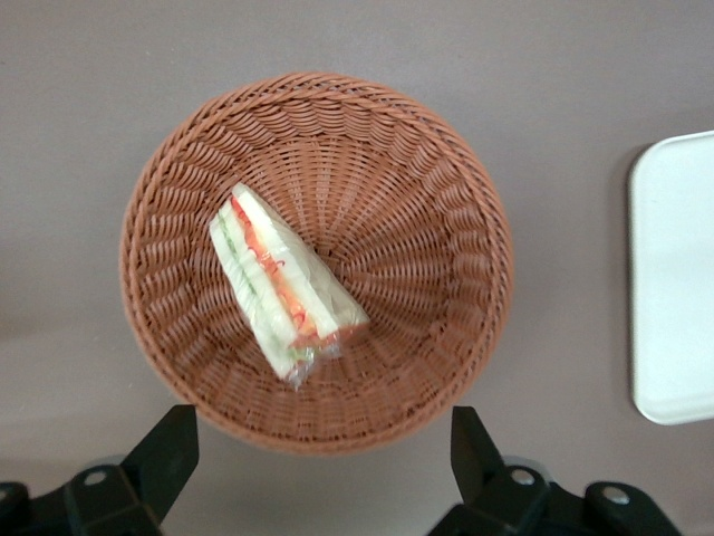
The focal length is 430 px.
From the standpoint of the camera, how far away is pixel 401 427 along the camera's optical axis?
0.349 m

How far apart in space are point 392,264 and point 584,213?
17.2 cm

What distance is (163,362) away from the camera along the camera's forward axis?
1.098 feet

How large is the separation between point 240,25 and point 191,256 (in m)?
0.185

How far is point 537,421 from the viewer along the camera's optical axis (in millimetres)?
416

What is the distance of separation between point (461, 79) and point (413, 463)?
35.0 cm

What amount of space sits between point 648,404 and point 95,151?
1.780ft

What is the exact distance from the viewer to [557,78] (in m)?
0.345

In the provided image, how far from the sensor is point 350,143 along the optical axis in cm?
33.9

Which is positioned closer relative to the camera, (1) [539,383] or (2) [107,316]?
(2) [107,316]

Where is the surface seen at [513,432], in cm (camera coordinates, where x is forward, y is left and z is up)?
(41.8, -14.9, -15.4)

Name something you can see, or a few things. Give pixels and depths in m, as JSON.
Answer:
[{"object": "sandwich", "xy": [281, 281], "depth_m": 0.276}, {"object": "cream tray", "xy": [674, 289], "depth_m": 0.388}, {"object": "round reddish-brown basket", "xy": [446, 223], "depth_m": 0.351}]

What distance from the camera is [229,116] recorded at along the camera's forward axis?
296mm

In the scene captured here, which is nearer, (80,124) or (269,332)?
(269,332)

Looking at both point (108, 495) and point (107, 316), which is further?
point (107, 316)

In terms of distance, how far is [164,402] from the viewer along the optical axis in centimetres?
40.0

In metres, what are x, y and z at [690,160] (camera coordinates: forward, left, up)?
(0.361, -0.277, 0.095)

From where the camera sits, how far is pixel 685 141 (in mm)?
357
